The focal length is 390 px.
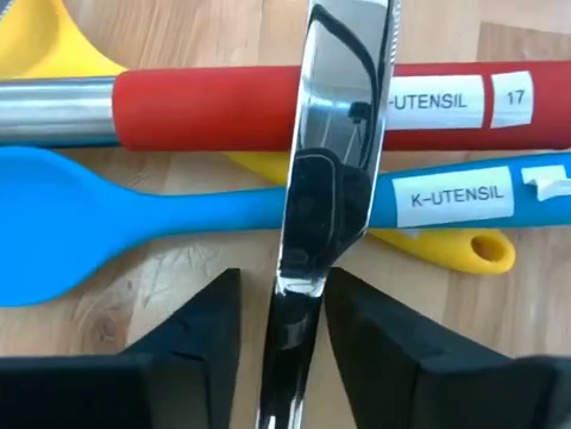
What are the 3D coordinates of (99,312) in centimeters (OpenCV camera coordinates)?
(-5.5, 2.9, 10.9)

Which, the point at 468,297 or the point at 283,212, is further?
the point at 468,297

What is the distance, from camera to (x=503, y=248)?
0.356 ft

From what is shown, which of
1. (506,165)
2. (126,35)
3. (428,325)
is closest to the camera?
(428,325)

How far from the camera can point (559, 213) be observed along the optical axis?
9.8cm

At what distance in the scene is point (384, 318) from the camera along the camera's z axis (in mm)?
75

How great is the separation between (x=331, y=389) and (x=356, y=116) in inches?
2.94

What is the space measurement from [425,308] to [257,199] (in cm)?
5.9

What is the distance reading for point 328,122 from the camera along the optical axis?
0.086 metres

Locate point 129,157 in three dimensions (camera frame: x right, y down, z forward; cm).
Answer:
(-4.9, -1.8, 11.7)

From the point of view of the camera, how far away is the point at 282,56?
0.125 m

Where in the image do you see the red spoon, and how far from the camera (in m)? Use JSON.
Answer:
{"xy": [225, 109], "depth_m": 0.093}

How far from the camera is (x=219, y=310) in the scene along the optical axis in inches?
2.94

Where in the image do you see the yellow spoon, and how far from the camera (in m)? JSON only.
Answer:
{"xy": [451, 247], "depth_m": 0.106}

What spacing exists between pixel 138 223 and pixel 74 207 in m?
0.018

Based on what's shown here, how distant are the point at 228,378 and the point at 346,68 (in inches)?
2.74

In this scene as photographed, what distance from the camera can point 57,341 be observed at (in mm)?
107

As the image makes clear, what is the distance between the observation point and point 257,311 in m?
0.112
